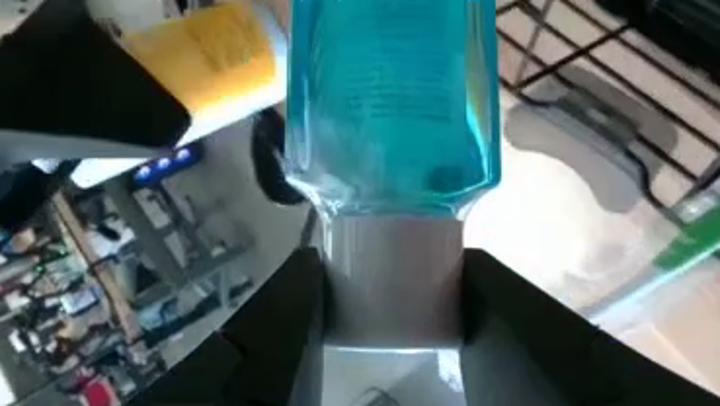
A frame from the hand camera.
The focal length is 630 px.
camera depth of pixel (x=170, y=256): 3.5 m
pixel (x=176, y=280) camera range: 3.5 m
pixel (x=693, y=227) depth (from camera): 0.2 m
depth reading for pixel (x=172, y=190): 3.9 m
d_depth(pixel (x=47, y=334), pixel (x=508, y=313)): 3.3 m
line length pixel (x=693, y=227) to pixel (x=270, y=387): 0.2 m
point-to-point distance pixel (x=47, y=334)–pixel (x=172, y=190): 1.1 m
